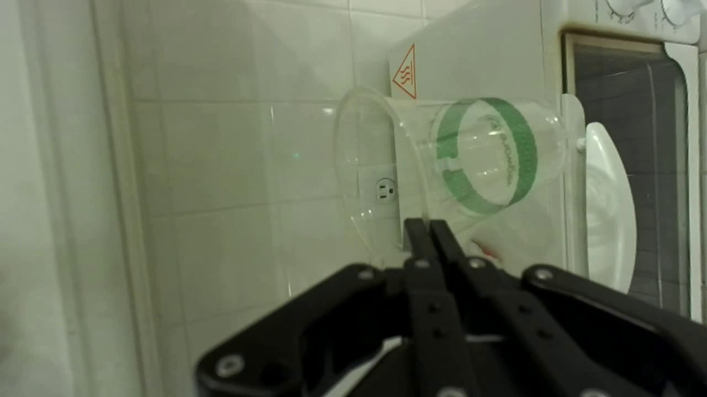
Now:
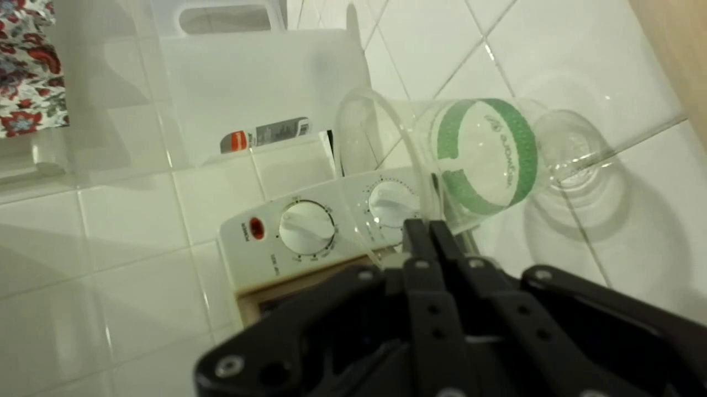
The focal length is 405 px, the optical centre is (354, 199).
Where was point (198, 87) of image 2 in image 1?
out of view
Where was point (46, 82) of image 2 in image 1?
out of view
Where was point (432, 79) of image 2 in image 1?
out of view
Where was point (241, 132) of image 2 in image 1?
out of view
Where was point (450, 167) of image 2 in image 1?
moved
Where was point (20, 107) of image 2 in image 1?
out of view
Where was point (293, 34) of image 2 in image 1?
out of view
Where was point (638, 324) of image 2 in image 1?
on the gripper
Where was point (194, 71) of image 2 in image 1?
out of view
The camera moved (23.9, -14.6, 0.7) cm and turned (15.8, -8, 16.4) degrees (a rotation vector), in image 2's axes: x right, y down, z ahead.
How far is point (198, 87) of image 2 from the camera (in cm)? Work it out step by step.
Same point in image 1: out of view, so can't triangulate
Depth by eye ≈ 39.1 cm
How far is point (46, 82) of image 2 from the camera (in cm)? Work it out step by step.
Same point in image 1: out of view, so can't triangulate
Depth by eye ≈ 50.7 cm
